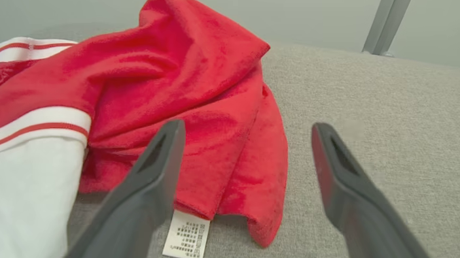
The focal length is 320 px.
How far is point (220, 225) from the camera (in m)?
0.21
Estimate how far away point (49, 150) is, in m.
0.17
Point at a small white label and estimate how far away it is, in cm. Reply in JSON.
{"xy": [184, 247], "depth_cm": 19.4}
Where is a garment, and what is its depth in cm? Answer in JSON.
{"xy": [88, 93], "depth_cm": 19.0}
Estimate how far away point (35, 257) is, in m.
0.15
